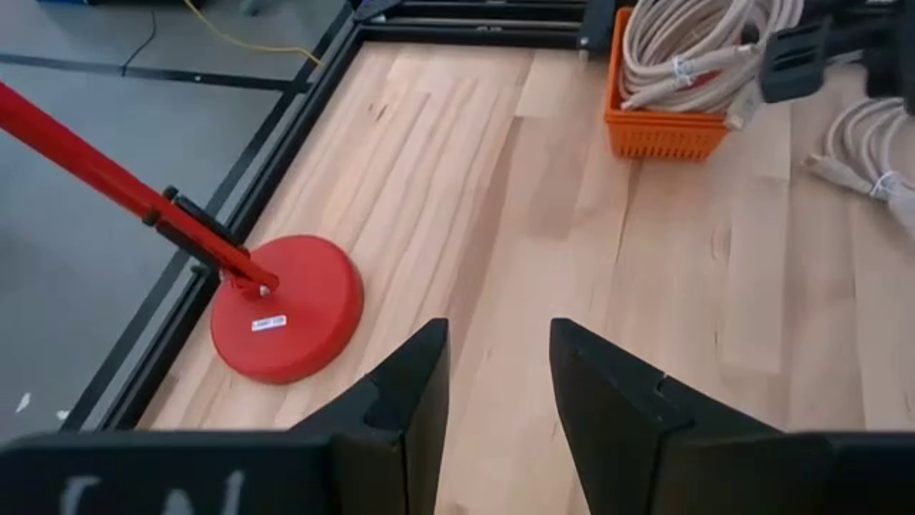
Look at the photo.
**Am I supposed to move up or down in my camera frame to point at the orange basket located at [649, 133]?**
Up

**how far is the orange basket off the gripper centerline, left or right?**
Right 16.4 cm

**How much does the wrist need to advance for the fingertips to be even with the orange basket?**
Around 34.7 cm

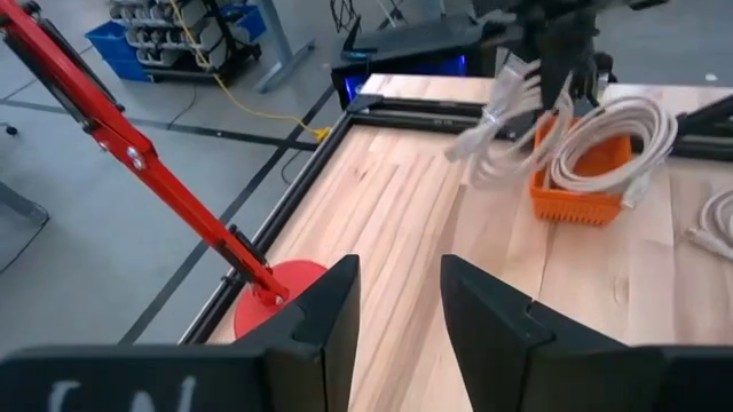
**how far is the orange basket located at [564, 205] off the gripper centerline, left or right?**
Right 23.6 cm

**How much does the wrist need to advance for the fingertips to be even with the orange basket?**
Around 34.8 cm

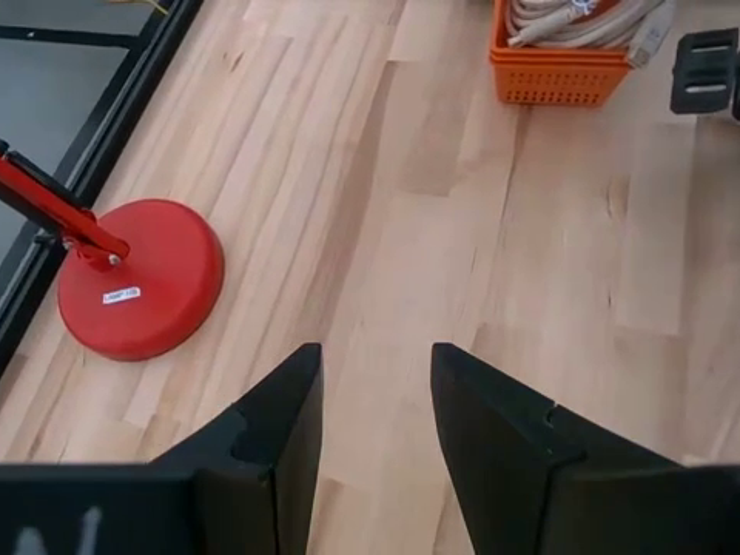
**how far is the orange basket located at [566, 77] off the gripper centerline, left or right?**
Right 17.7 cm

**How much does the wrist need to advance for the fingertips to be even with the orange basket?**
Around 34.1 cm

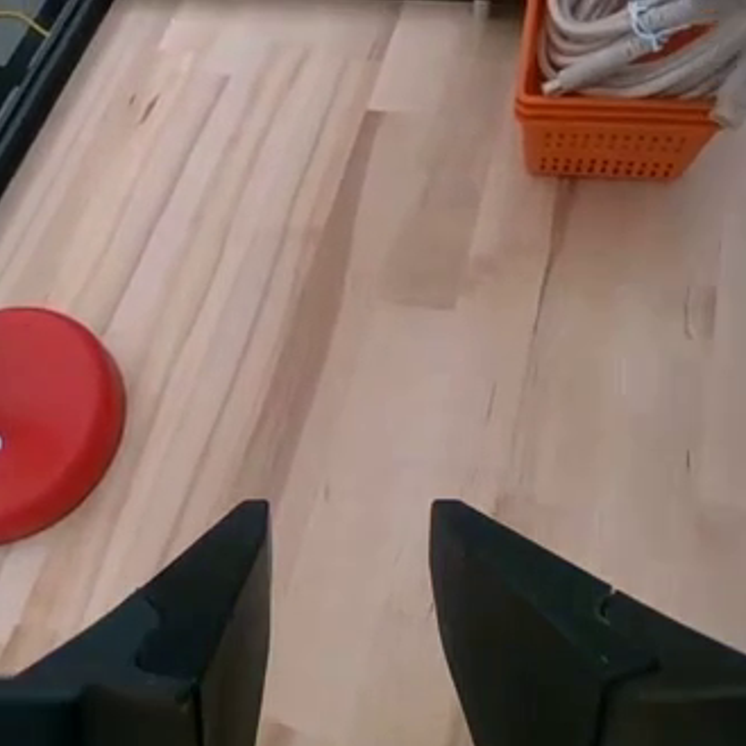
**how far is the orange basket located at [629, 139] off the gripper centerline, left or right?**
Right 18.0 cm

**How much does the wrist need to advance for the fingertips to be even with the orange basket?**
Around 34.2 cm

